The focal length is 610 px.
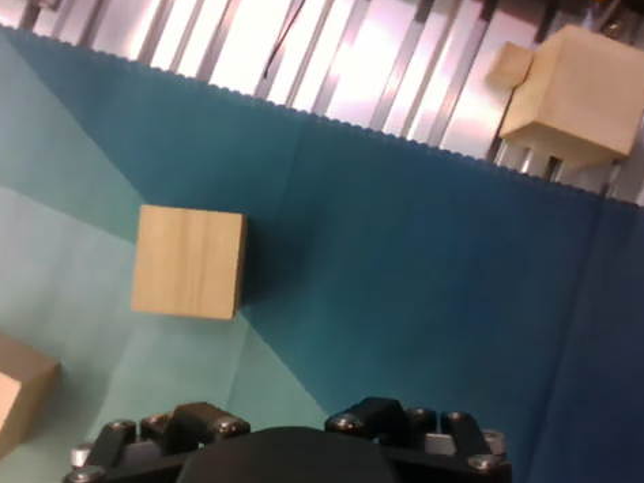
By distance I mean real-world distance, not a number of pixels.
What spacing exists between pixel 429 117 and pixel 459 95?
25mm

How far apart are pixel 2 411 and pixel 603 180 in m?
0.395

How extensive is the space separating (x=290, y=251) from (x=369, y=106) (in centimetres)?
10.8

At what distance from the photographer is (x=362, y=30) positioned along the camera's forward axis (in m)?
0.406

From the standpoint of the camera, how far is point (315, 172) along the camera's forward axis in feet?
1.323

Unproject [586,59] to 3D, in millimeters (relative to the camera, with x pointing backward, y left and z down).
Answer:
(-353, -148, -103)

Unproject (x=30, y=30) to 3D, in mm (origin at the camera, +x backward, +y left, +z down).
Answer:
(-392, 189, -137)

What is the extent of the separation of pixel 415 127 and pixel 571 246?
0.129 m

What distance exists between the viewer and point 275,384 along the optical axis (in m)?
0.403

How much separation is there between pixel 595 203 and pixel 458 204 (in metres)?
0.090

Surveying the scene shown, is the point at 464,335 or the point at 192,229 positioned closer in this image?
the point at 192,229

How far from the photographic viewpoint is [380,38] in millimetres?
406

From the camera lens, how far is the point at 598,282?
0.413 m

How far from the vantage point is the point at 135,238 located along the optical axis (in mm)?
398

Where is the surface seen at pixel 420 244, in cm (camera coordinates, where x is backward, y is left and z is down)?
(-40.7, -6.4, 0.2)

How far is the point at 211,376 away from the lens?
40.1cm

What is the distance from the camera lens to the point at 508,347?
41.0 cm

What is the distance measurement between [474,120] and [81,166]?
0.259m

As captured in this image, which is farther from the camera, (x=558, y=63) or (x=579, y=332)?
(x=579, y=332)

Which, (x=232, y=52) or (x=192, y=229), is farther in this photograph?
(x=232, y=52)

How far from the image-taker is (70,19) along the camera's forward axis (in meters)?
0.395
